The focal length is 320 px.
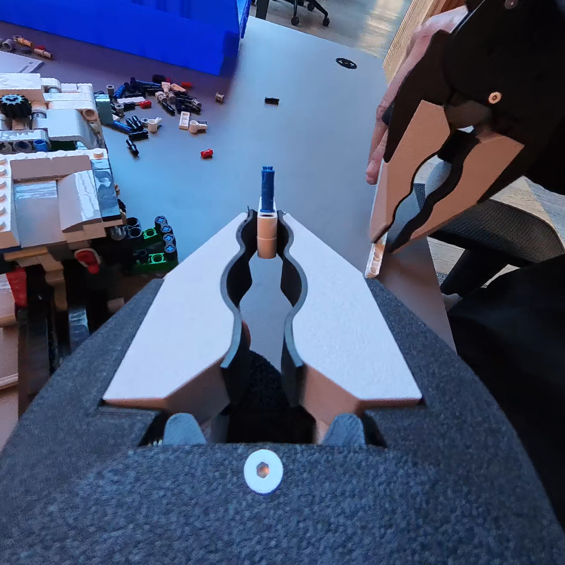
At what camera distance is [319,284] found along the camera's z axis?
0.312 ft

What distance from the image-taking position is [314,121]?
1.119ft

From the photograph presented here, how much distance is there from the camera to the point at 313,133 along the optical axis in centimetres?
32.7

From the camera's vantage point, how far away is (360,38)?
2.75 m

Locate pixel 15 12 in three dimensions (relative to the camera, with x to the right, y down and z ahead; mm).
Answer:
(-274, -277, 285)

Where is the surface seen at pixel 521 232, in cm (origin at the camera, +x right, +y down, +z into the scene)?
(29.2, -6.4, 39.8)

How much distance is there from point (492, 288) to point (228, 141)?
1.034 ft

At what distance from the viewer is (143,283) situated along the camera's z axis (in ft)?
0.62

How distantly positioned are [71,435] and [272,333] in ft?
0.46

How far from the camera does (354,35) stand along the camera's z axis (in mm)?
2765

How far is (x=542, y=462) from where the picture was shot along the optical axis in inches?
8.64

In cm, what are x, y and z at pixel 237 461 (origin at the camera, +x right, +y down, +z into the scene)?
(-0.7, 2.8, 5.4)

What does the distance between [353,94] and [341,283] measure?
405mm

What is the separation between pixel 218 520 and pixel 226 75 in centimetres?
41.4

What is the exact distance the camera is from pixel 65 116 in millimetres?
154

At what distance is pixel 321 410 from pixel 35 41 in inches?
17.19

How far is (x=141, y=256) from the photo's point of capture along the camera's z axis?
7.02 inches

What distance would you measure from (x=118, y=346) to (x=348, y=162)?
295 mm
